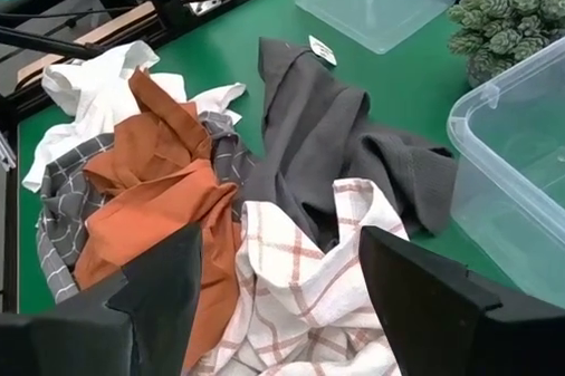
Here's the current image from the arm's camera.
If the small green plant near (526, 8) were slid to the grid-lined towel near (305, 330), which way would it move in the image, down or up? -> down
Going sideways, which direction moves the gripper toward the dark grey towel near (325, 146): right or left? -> right
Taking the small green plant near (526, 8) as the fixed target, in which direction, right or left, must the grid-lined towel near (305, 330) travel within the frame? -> right
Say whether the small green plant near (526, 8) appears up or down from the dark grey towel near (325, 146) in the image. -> up
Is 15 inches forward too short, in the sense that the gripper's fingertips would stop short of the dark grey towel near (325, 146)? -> no
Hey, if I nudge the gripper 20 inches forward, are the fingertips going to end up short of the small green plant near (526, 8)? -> no
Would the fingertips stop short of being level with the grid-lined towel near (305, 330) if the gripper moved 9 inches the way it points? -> no
